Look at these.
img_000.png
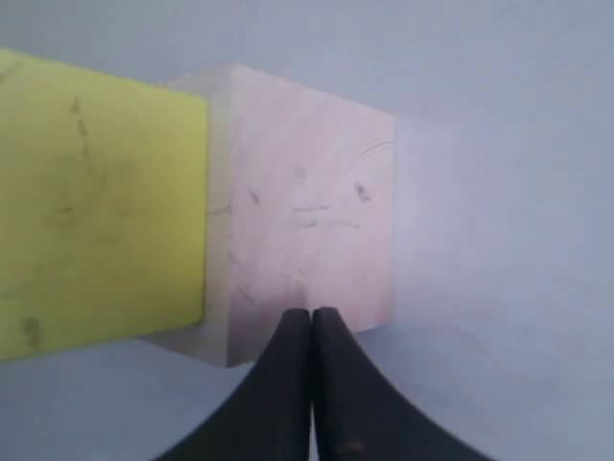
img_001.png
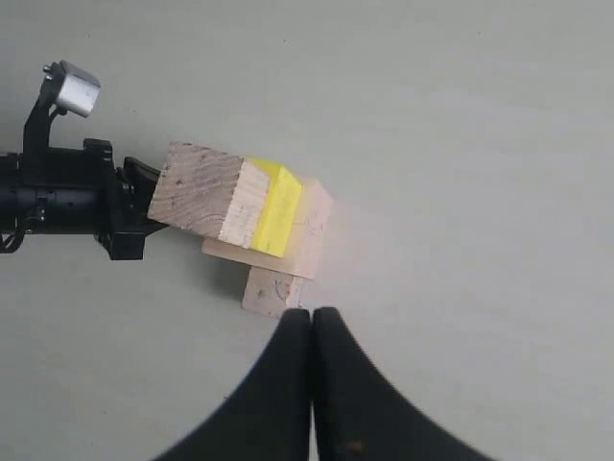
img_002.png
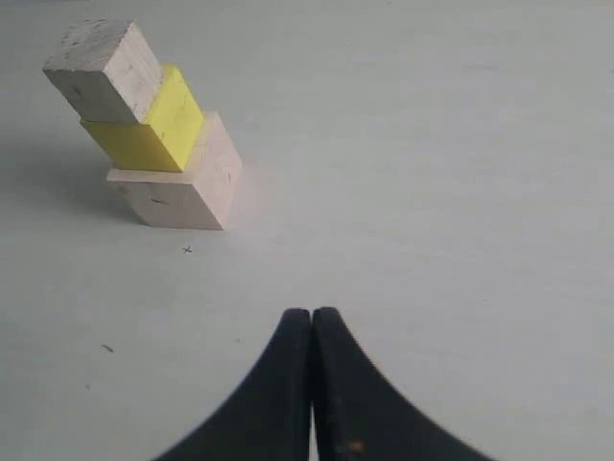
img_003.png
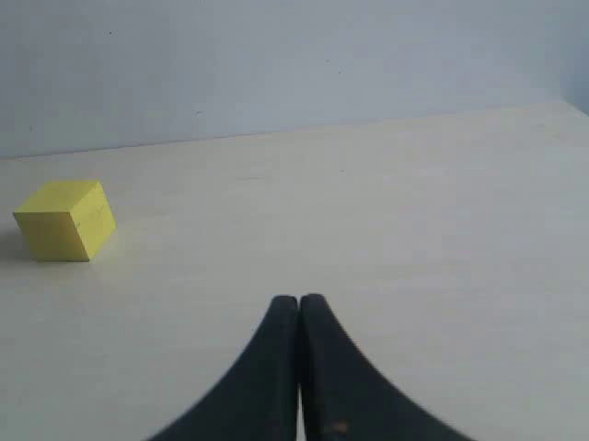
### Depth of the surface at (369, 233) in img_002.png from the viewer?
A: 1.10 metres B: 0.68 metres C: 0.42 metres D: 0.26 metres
C: 0.42 metres

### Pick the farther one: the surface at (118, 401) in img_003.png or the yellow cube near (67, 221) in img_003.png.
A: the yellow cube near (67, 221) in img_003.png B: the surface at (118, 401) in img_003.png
A: the yellow cube near (67, 221) in img_003.png

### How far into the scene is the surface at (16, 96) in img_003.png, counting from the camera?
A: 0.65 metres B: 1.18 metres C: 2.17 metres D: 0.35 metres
A: 0.65 metres

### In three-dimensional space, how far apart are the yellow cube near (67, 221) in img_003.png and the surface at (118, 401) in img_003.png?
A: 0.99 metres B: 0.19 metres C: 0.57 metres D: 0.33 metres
B: 0.19 metres

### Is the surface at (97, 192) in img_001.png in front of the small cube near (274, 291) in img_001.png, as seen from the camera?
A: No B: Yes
B: Yes

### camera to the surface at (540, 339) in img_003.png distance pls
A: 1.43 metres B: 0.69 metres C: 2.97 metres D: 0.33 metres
D: 0.33 metres

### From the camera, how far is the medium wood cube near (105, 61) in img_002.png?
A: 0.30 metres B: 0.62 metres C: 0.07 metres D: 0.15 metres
A: 0.30 metres

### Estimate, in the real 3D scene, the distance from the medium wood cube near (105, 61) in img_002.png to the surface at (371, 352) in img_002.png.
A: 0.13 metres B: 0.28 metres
B: 0.28 metres

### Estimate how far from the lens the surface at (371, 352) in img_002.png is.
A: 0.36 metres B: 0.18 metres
A: 0.36 metres

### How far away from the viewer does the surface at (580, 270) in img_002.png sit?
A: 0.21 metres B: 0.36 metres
B: 0.36 metres

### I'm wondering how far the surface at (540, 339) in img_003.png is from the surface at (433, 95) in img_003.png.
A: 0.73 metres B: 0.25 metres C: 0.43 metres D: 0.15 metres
C: 0.43 metres

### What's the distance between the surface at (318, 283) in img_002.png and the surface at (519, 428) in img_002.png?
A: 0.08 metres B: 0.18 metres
B: 0.18 metres

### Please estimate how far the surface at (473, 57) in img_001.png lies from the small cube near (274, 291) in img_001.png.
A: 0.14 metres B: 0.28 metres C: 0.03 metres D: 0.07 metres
B: 0.28 metres

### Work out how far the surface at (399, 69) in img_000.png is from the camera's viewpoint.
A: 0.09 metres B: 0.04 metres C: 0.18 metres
C: 0.18 metres

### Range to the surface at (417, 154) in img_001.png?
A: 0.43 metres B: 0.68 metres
A: 0.43 metres

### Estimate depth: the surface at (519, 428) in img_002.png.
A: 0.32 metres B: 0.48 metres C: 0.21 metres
A: 0.32 metres

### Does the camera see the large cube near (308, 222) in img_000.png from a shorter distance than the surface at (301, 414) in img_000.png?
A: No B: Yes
A: No

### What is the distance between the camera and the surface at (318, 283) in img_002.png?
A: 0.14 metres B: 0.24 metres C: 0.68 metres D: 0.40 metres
D: 0.40 metres

